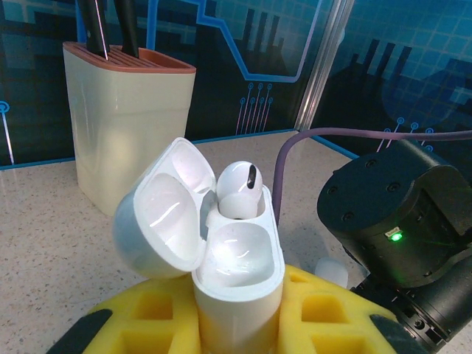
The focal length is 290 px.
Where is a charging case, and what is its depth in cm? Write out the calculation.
Location: (171, 231)
Edges: (145, 171), (277, 310)
Size in pixels = √((277 − 145)² + (310 − 171)²) = 192 px
Real size ≈ 4.4 cm
Distance from the camera = focal length × real size ÷ size in pixels = 290 × 4.4 ÷ 192 = 6.6 cm
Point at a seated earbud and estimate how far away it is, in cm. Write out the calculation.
Location: (240, 182)
Edges: (217, 190), (261, 190)
Size in pixels = 261 − 217 = 44 px
Real size ≈ 1.4 cm
Distance from the camera = focal length × real size ÷ size in pixels = 290 × 1.4 ÷ 44 = 9.2 cm
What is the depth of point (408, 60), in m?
0.71
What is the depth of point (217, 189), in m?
0.09
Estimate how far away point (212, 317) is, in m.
0.06
